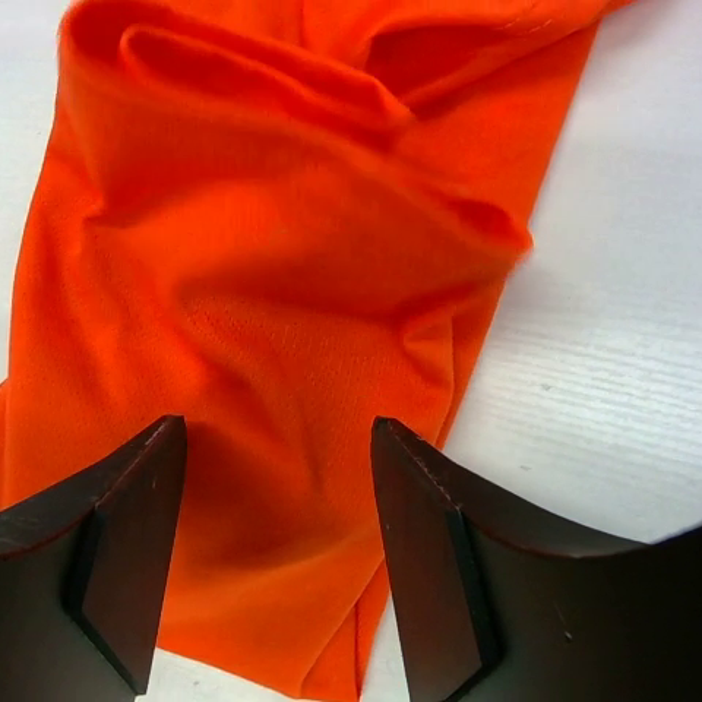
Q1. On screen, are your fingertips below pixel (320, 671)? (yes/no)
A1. No

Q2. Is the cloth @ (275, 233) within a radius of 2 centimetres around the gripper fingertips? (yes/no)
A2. No

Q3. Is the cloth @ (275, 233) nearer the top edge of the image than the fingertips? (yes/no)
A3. Yes

